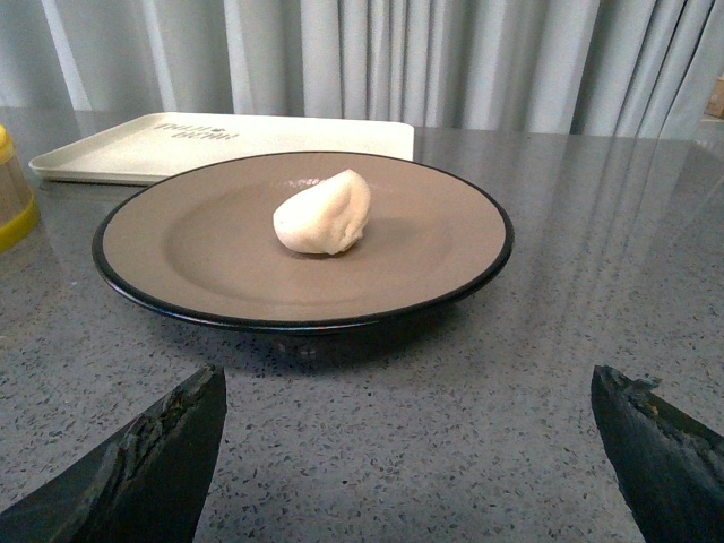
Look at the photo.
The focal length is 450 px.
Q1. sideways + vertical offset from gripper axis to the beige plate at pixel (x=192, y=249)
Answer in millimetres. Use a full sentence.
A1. To line the gripper up with the beige plate at pixel (x=192, y=249) in its own frame, it should move 106 millimetres to the left and 46 millimetres down.

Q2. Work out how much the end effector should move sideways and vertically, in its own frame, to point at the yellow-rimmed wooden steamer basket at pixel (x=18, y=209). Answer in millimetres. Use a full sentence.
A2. The sideways and vertical offset from the gripper's axis to the yellow-rimmed wooden steamer basket at pixel (x=18, y=209) is 263 millimetres to the left and 52 millimetres down.

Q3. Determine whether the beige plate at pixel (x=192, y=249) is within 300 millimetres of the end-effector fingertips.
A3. Yep

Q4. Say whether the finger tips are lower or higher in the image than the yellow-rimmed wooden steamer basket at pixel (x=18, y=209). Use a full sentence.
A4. In the image, the finger tips appear lower than the yellow-rimmed wooden steamer basket at pixel (x=18, y=209).

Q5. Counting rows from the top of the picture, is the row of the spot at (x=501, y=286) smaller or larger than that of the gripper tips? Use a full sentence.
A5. The row number is smaller for the spot at (x=501, y=286).

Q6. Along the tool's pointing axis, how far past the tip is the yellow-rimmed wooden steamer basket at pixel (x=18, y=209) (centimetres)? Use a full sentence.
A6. Depth-wise, along the approach, the yellow-rimmed wooden steamer basket at pixel (x=18, y=209) lies in front of the fingers by 23.4 centimetres.

